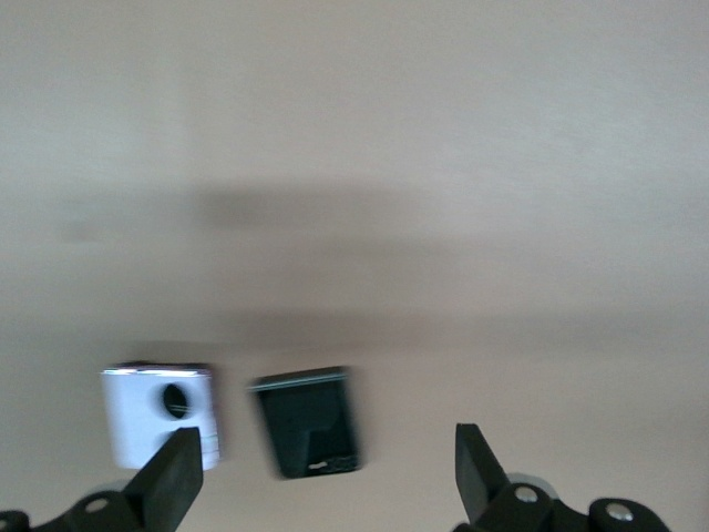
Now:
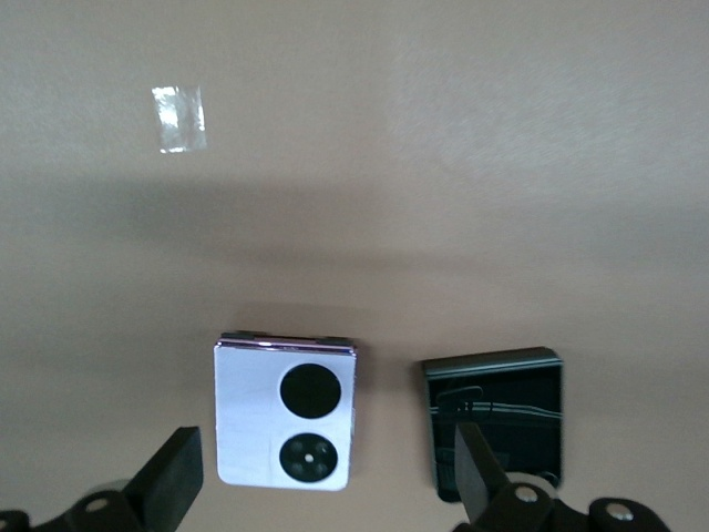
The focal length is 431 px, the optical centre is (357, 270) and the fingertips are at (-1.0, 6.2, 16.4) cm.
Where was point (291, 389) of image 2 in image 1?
[161, 400]
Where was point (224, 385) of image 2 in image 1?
[111, 398]
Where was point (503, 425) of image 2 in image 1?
[312, 422]
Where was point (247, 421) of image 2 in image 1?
[132, 423]
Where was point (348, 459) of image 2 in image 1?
[210, 447]
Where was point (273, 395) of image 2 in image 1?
[148, 405]
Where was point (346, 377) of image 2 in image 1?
[199, 391]
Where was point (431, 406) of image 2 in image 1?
[264, 409]
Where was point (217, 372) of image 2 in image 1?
[105, 390]
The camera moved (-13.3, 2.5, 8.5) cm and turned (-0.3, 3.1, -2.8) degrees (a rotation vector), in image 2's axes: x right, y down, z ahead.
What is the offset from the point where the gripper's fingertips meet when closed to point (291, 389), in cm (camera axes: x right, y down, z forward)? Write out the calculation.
Match in image 1: (161, 400)
Lens distortion: small
Corrected for the turn = (161, 400) rotated by (0.3, -3.1, 2.8) degrees = (126, 390)
Disparity in x = 126 - 291 = -165 px
Pixels from centre = 126 - 357 = -231 px
Depth = (focal length * move right - pixels from centre * move ahead) / disparity = (431 * (-13.3) - (-231) * 8.5) / (-165) = (-5732.3 - (-1963.5)) / (-165) = -3768.8 / (-165) = 22.8 cm
Right of the camera = (x - centre x) * depth / focal length = (291 - 357) * 22.8 / 431 = -3.5 cm
Down from the camera = (y - centre y) * depth / focal length = (389 - 270) * 22.8 / 431 = 6.3 cm
Offset = (right, down, depth) - fingertips = (-3.5, 6.3, 22.8) - (-1.0, 6.2, 16.4) = (-2.5, 0.1, 6.4) cm
Would the fingertips close on that exact spot? no
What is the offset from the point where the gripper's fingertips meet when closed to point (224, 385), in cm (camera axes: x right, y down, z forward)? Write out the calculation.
Match in image 1: (111, 398)
Lens distortion: small
Corrected for the turn = (111, 398) rotated by (0.3, -3.1, 2.8) degrees = (73, 387)
Disparity in x = 73 - 224 = -151 px
Pixels from centre = 73 - 357 = -284 px
Depth = (focal length * move right - pixels from centre * move ahead) / disparity = (431 * (-13.3) - (-284) * 8.5) / (-151) = (-5732.3 - (-2414)) / (-151) = -3318.3 / (-151) = 22.0 cm
Right of the camera = (x - centre x) * depth / focal length = (224 - 357) * 22.0 / 431 = -6.8 cm
Down from the camera = (y - centre y) * depth / focal length = (385 - 270) * 22.0 / 431 = 5.9 cm
Offset = (right, down, depth) - fingertips = (-6.8, 5.9, 22.0) - (-1.0, 6.2, 16.4) = (-5.8, -0.3, 5.6) cm
Would the fingertips close on that exact spot? no
